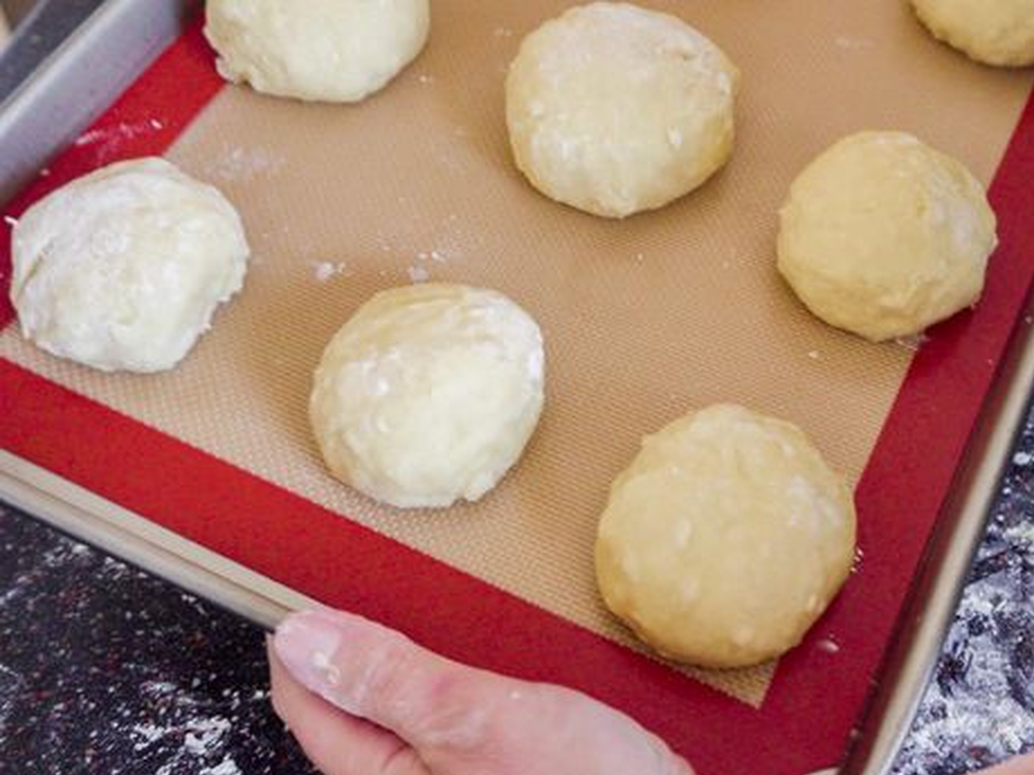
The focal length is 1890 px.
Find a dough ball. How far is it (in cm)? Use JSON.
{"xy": [724, 538], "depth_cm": 52.3}
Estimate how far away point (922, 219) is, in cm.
57.4
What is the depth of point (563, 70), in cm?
59.7
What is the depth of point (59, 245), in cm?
55.8
